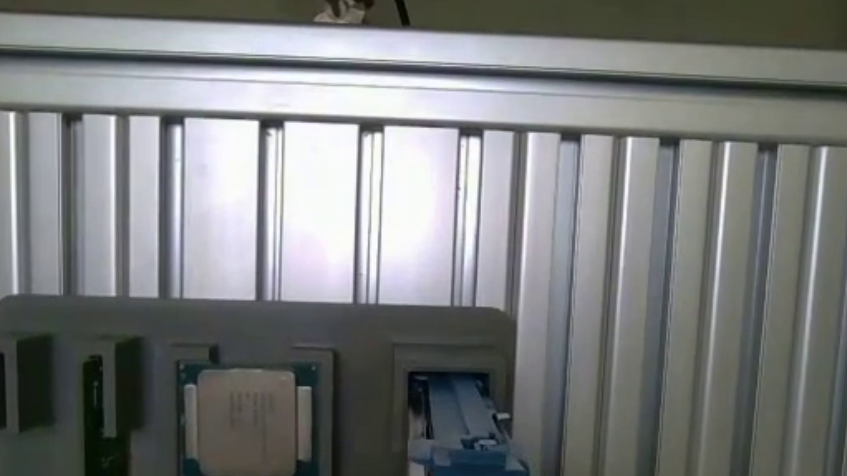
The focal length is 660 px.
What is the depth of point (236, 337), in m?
0.255
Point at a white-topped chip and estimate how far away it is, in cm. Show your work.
Position in the image: (247, 407)
Endpoints: (198, 423), (295, 423)
Apparent span = 295 - 198 = 97 px
Physical span ≈ 3.7 cm
Depth = focal length · physical span / apparent span = 660 · 3.7 / 97 = 25.2 cm
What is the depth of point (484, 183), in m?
0.260
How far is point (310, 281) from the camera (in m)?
0.262
